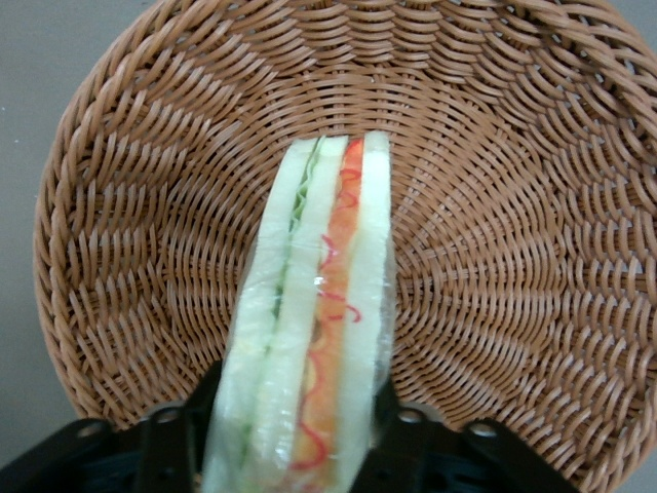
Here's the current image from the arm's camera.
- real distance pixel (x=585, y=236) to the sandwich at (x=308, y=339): 15 centimetres
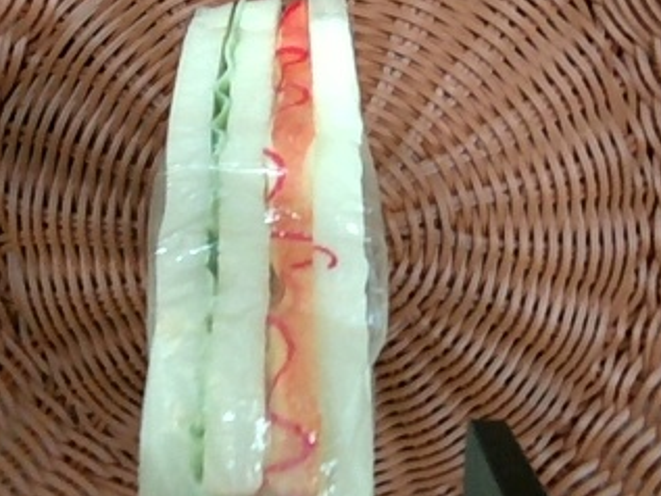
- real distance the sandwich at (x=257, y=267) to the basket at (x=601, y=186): 13 centimetres
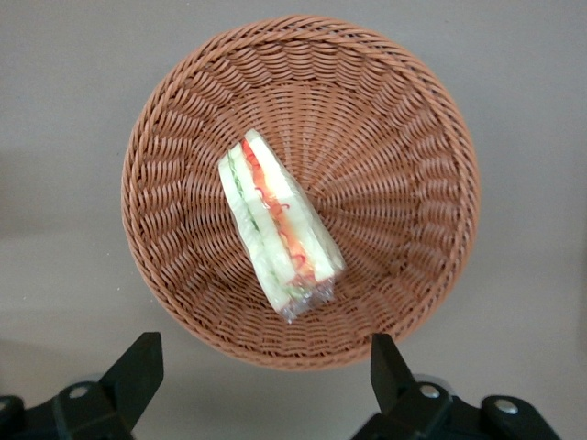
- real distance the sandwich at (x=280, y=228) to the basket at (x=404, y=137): 15 centimetres
